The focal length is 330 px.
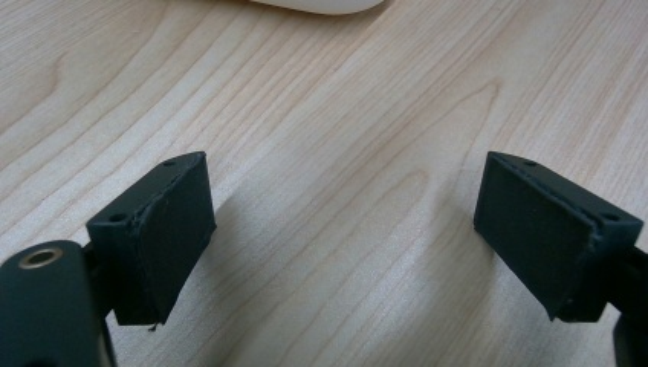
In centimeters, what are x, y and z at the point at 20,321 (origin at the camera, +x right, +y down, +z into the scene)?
(-3.6, 1.7, 3.9)

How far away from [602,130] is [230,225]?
0.133 meters

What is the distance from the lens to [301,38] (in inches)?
5.15

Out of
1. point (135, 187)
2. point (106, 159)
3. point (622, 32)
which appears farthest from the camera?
point (622, 32)

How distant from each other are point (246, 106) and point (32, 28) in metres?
0.095

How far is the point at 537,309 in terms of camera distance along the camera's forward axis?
0.306ft

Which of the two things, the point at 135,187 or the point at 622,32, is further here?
the point at 622,32

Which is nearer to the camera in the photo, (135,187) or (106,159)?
(135,187)

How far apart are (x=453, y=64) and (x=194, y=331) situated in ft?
0.416

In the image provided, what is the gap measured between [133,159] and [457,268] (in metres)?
0.109

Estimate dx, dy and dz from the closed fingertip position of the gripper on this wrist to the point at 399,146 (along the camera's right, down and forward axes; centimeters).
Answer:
(1.6, -1.9, 0.1)

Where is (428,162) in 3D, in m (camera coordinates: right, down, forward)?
(0.036, -0.007, 0.111)

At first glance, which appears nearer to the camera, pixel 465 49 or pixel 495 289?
pixel 495 289

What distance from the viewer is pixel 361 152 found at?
0.368 ft

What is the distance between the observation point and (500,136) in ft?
0.377

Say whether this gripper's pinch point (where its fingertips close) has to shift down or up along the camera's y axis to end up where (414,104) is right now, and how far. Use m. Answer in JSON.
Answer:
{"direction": "up", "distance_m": 0.035}

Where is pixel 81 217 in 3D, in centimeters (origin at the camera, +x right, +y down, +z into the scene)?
(-7.5, 1.1, 10.2)

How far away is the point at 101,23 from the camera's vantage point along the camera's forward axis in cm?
13.2

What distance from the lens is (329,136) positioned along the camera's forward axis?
11.4 centimetres

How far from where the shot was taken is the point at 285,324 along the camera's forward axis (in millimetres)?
91

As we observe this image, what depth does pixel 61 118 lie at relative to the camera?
11.6cm

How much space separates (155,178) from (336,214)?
0.180ft

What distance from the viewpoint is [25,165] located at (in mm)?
109

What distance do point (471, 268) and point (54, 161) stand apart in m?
0.138

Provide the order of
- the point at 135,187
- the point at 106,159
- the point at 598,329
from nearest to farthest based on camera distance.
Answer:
the point at 135,187
the point at 598,329
the point at 106,159

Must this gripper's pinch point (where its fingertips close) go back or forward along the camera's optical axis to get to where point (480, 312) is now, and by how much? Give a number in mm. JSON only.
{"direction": "back", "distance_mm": 20}

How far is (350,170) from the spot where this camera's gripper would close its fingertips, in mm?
11
